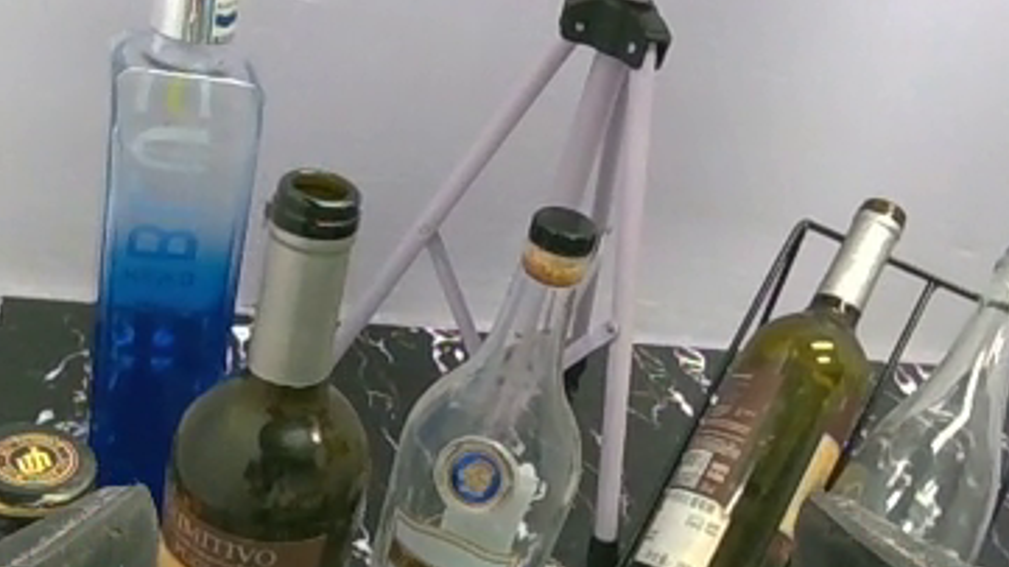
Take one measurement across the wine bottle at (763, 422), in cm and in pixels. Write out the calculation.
Real size ≈ 7.4 cm
Opposite edges: (714, 397), (836, 460)
Size in the image = √((836 - 714)² + (460 - 397)²) = 137 px
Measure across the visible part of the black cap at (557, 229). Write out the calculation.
Real size ≈ 2.9 cm
Opposite edges: (532, 219), (597, 245)
Size in the image = √((597 - 532)² + (245 - 219)²) = 70 px
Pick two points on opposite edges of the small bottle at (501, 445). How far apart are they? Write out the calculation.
Real size ≈ 8.4 cm
Opposite edges: (411, 416), (580, 472)
Size in the image = √((580 - 411)² + (472 - 416)²) = 178 px
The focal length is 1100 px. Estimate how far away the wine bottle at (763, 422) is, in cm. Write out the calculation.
Depth = focal length × real size / size in the image = 1100 × 7.4 / 137 = 59.4 cm
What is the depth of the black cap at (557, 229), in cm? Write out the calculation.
Depth = focal length × real size / size in the image = 1100 × 2.9 / 70 = 45.6 cm
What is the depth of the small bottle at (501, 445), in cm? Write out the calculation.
Depth = focal length × real size / size in the image = 1100 × 8.4 / 178 = 51.9 cm
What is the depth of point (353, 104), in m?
0.76
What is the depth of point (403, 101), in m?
0.76
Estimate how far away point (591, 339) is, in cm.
63.6
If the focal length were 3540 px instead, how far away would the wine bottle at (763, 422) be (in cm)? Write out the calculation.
Depth = focal length × real size / size in the image = 3540 × 7.4 / 137 = 191.2 cm
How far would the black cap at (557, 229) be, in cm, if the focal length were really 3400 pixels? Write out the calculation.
Depth = focal length × real size / size in the image = 3400 × 2.9 / 70 = 140.9 cm
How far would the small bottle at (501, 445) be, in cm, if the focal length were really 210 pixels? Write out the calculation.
Depth = focal length × real size / size in the image = 210 × 8.4 / 178 = 9.9 cm
